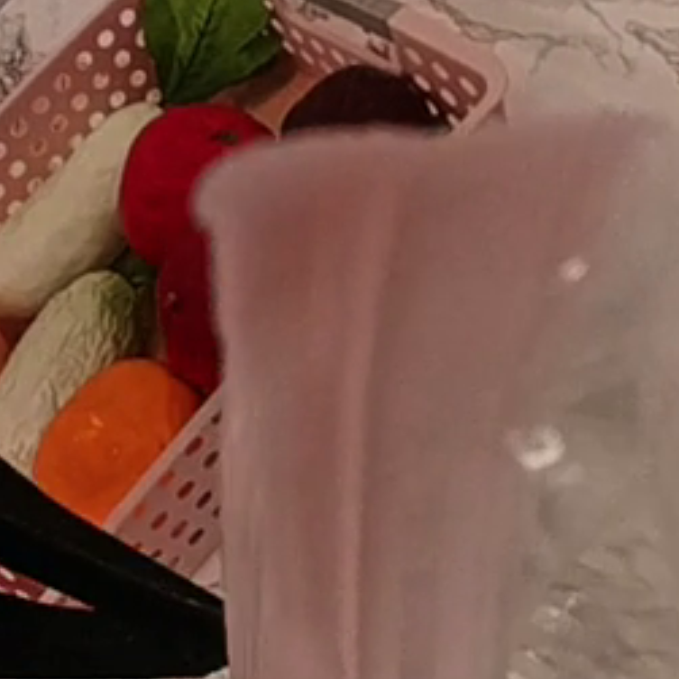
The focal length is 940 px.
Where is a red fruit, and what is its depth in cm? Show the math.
Pixel: (190, 136)
Endpoints: (126, 235), (229, 106)
Size in the image = sqrt((229 - 126)**2 + (235 - 106)**2) = 165 px
Actual size ~ 6.9 cm
Depth = focal length * actual size / size in the image = 940 * 6.9 / 165 = 39.3 cm
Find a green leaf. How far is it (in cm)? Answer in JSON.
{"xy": [215, 39], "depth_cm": 41.2}
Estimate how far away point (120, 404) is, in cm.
34.4
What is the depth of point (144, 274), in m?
0.396
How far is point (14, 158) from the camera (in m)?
0.405
